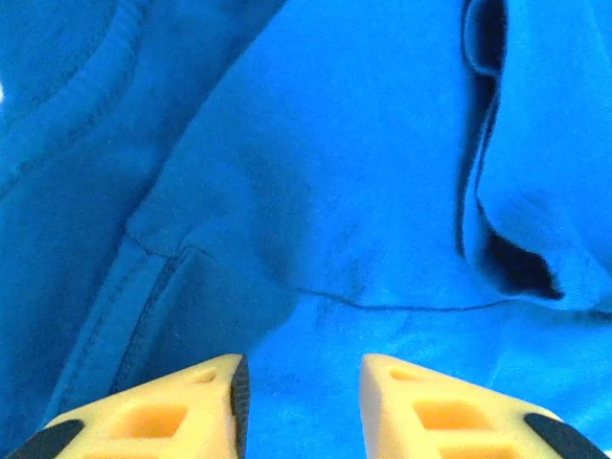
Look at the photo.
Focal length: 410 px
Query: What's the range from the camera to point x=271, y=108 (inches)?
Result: The depth is 3.8 in.
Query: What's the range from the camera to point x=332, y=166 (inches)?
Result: The depth is 4.2 in.
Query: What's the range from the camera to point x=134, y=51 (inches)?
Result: The depth is 3.5 in.
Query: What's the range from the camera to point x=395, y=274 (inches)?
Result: The depth is 4.8 in.
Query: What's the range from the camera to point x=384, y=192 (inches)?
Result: The depth is 4.6 in.
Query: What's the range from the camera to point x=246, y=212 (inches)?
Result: The depth is 4.0 in.
